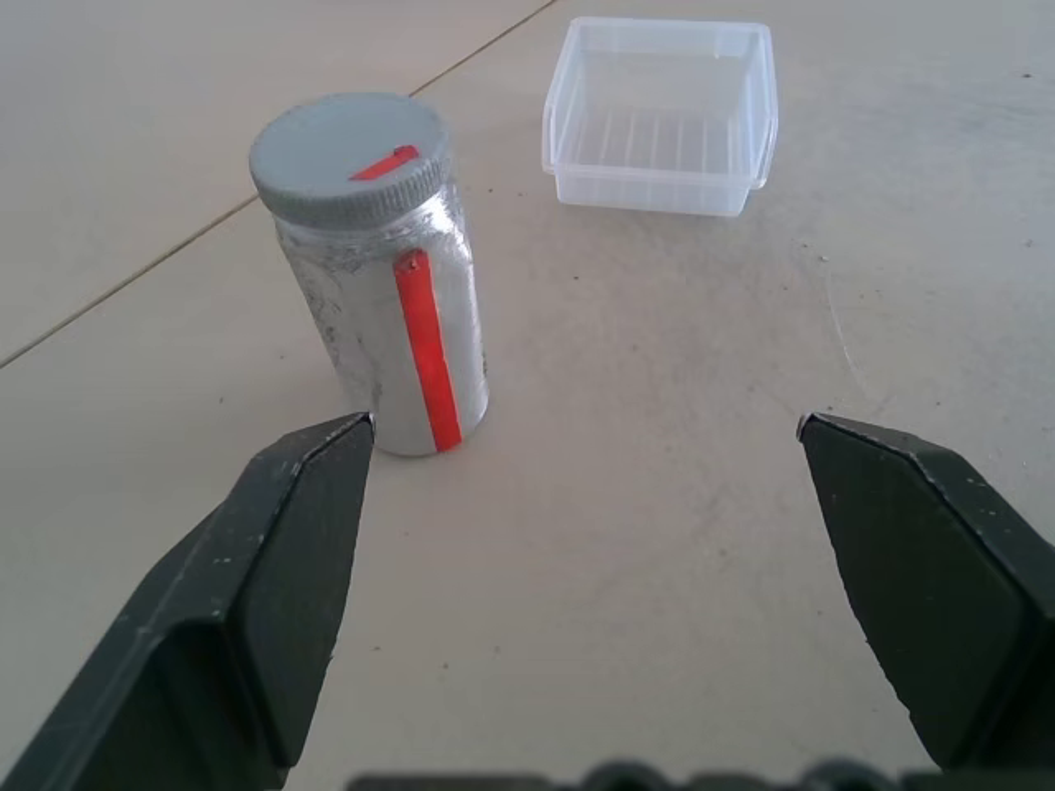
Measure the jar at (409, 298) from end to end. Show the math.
True size ~ 10.9 cm
Edge pixels: (326, 98), (466, 435)
Size in the image = sqrt((466 - 326)**2 + (435 - 98)**2) = 365 px
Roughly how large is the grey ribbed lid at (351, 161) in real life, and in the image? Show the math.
True size ~ 4.9 cm
Edge pixels: (249, 161), (449, 161)
Size in the image = 449 - 249 = 200 px
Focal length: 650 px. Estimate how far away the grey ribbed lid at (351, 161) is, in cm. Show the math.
Depth = focal length * true size / size in the image = 650 * 4.9 / 200 = 15.9 cm
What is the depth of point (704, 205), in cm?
28.9
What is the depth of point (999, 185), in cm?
29.6
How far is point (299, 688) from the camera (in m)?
0.071
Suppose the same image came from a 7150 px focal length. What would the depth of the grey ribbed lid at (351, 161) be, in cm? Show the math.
Depth = focal length * true size / size in the image = 7150 * 4.9 / 200 = 175.2 cm
